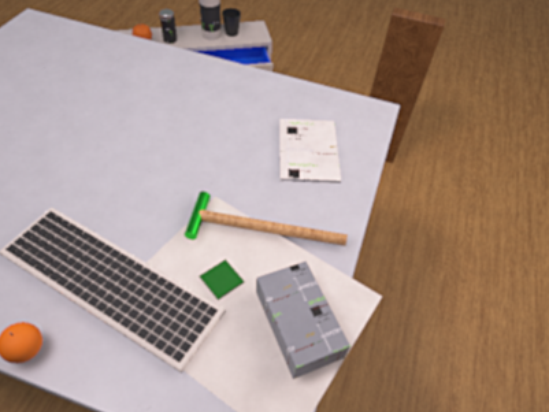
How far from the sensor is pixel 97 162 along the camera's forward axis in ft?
3.394

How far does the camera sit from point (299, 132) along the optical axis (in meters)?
1.120

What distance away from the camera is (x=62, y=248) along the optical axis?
867 millimetres

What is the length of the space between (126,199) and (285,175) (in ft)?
1.159

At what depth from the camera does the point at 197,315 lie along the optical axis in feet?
2.614

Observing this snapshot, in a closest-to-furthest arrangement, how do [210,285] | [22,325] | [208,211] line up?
[22,325]
[210,285]
[208,211]

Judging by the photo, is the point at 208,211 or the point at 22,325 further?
the point at 208,211

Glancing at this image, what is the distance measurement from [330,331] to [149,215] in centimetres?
45.2

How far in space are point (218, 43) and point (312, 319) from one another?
5.167ft

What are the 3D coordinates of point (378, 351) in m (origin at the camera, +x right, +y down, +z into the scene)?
(0.396, 0.554, 1.705)

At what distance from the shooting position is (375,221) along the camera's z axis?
6.868ft

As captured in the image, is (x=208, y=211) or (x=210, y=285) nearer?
(x=210, y=285)

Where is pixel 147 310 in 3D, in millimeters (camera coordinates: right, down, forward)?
(-227, 185, 798)

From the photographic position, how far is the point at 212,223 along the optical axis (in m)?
0.943

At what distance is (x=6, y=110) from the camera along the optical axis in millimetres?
1126

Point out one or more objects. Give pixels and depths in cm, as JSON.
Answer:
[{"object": "box", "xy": [301, 319], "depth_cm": 76.0}, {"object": "tile", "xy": [221, 279], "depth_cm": 85.3}, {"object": "hammer", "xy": [255, 225], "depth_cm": 91.9}, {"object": "book", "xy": [308, 151], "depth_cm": 108.0}]

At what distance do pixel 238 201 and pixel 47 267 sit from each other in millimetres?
395

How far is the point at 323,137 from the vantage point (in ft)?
3.650
